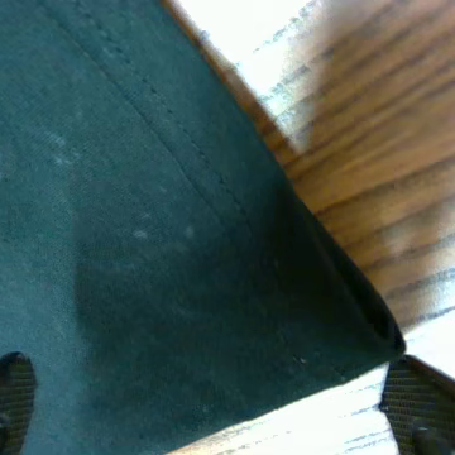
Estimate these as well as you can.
How far do I shift left or right to line up with the dark fabric at (58, 219)? I need it in cm.
Left 3.7 cm.

In the wrist-mounted camera's frame, is an up or a down shift needed to point at the dark fabric at (58, 219)?
Up.

How far in the gripper's pointing direction does the dark fabric at (58, 219) lie beyond the fingertips? I need it in cm.
2.1 cm.

